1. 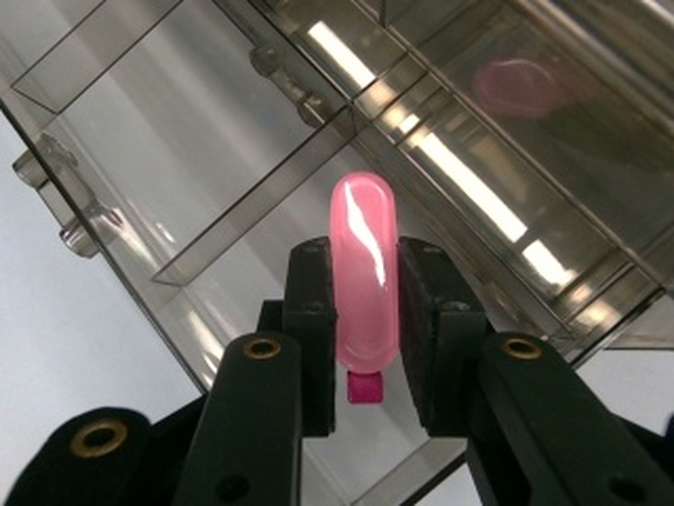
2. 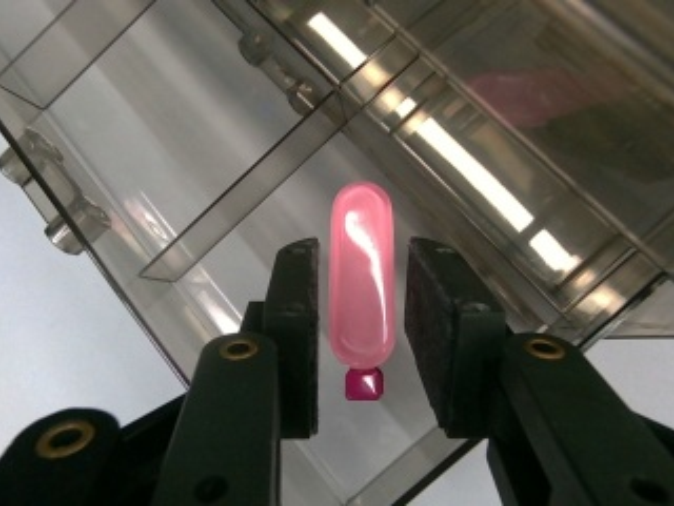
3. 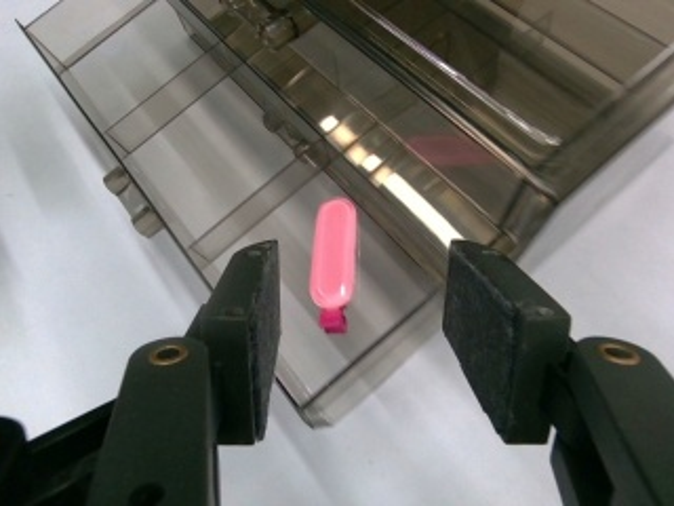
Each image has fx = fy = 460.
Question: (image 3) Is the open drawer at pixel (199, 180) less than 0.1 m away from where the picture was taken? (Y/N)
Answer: N

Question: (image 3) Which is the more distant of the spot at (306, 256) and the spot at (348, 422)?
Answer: spot at (306, 256)

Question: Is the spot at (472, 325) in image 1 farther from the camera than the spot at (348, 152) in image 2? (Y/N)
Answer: N

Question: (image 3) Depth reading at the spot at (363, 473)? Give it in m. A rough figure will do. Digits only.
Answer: 0.17

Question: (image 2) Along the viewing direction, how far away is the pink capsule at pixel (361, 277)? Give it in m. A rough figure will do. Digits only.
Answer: 0.09

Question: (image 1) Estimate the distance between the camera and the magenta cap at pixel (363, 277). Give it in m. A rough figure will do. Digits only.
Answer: 0.09

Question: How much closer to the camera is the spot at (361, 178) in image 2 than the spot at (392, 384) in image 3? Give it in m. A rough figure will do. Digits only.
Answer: 0.03

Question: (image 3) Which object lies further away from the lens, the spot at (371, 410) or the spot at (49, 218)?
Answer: spot at (49, 218)

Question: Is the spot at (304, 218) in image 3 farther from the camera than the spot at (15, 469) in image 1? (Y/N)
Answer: Y

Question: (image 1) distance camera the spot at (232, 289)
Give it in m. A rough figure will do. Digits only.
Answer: 0.16

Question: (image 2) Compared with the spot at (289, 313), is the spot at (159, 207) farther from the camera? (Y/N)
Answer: Y

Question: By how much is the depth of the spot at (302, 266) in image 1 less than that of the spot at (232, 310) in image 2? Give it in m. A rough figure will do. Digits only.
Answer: 0.06

